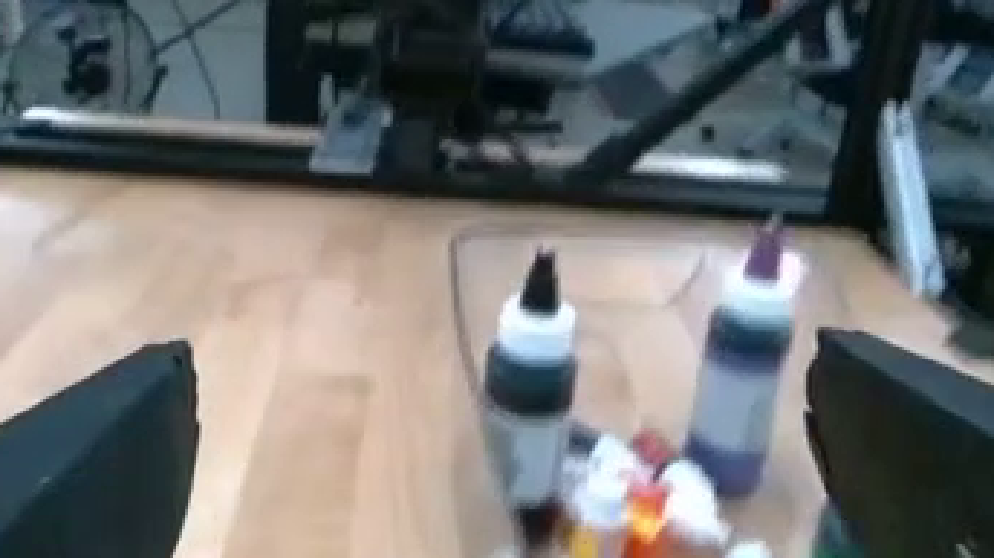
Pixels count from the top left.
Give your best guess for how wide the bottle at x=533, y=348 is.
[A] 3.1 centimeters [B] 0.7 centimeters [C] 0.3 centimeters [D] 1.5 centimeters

A

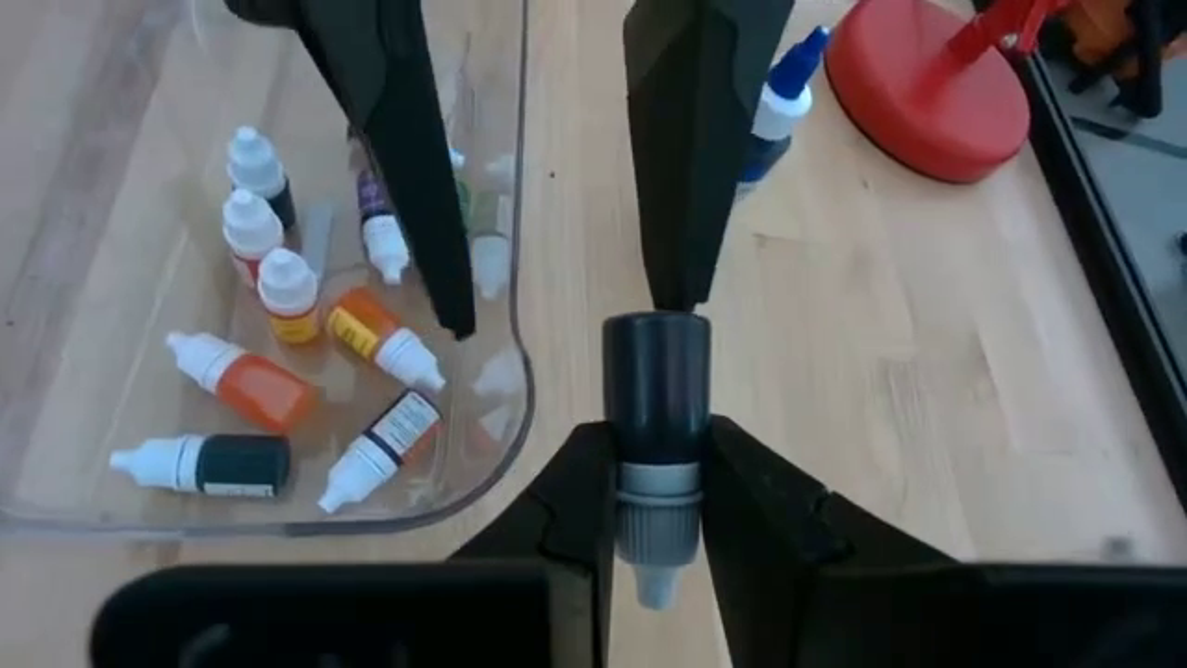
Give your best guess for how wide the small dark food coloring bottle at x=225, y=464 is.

1.8 centimeters

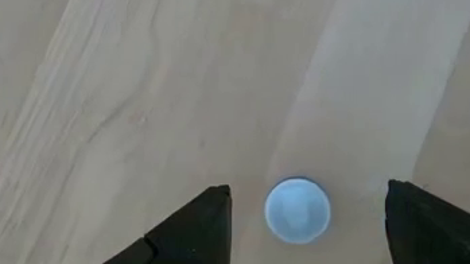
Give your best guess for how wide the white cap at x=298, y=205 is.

2.0 centimeters

